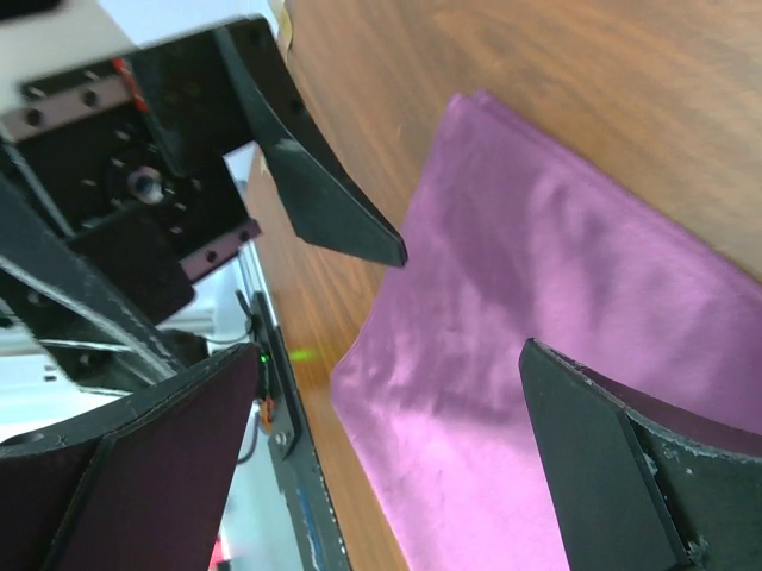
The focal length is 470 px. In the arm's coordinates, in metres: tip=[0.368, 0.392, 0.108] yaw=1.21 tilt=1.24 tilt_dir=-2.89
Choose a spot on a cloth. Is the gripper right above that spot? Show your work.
Cloth: pixel (530, 246)
Where the gripper would land: (567, 336)
Gap right in the image ≈ -0.019 m
Gap up in the image ≈ 0.039 m
Image right, in the arm's axes = (cos(yaw), sin(yaw)) = (cos(1.21), sin(1.21)) = (0.353, 0.936)
Image up, in the arm's axes = (-sin(yaw), cos(yaw)) = (-0.936, 0.353)
Move = gap right × image right + gap up × image up = -0.019 × (0.353, 0.936) + 0.039 × (-0.936, 0.353) = (-0.043, -0.004) m
Goal = tip + move = (0.368, 0.392) + (-0.043, -0.004) = (0.325, 0.388) m
Distance to move = √((-0.043)² + (-0.004)²) = 0.043 m
Lined up (within 0.02 m)? 0.043 ≥ 0.02, so no
